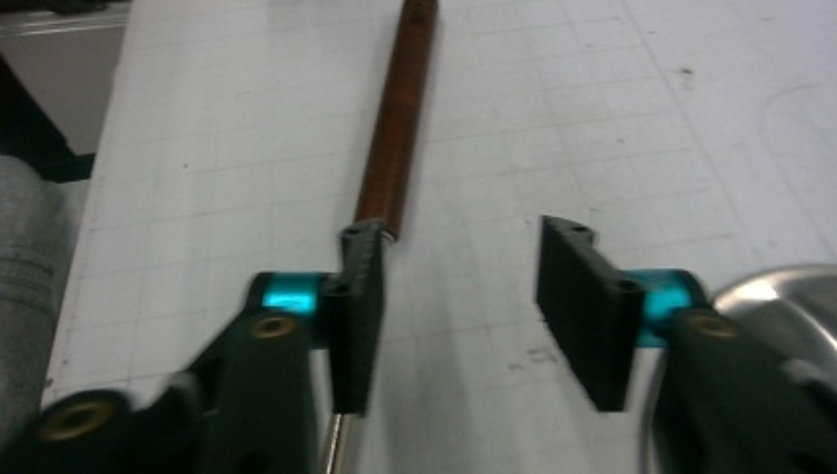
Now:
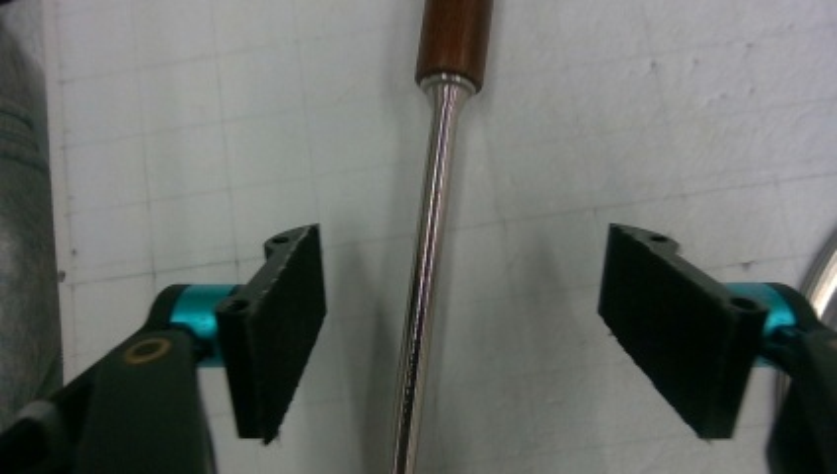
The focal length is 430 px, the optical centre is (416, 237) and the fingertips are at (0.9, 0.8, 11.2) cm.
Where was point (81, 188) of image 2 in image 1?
[86, 310]
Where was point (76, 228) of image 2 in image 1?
[72, 342]
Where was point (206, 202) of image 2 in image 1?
[184, 321]
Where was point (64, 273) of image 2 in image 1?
[52, 380]
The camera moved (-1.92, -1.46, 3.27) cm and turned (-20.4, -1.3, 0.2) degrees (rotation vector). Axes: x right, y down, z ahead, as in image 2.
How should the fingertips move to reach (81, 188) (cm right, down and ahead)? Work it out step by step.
Same point in image 1: (86, 310)
Lens distortion: small, but the parallax is too slight for a reliable depth
Estimated depth ≈ 12.0 cm
Right of the camera ≈ -9.5 cm
Down from the camera ≈ -1.4 cm
From the fingertips = (right, down, depth) − fingertips = (-9.5, -1.4, 12.0) − (0.9, 0.8, 11.2) = (-10.4, -2.2, 0.8) cm
Between the fingers? no
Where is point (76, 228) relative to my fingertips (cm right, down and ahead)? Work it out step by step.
Same point in image 1: (72, 342)
Lens distortion: small
Without the rotation = (72, 342) rotated by (20.4, 1.3, -0.2) degrees = (95, 187)
Disparity in y = 187 − 228 = -41 px
Pixels from centre = 187 − 237 = -50 px
Depth = (focal length × move down − pixels from centre × move ahead) ÷ disparity = (430 × (-1.46) − (-50) × 3.27) ÷ (-41) = (-627.8 − (-163.5)) ÷ (-41) = -464.3 ÷ (-41) = 11.3 cm
Right of the camera ≈ -9.1 cm
Down from the camera ≈ -0.3 cm
From the fingertips = (right, down, depth) − fingertips = (-9.1, -0.3, 11.3) − (0.9, 0.8, 11.2) = (-10.0, -1.1, 0.1) cm
Between the fingers? no
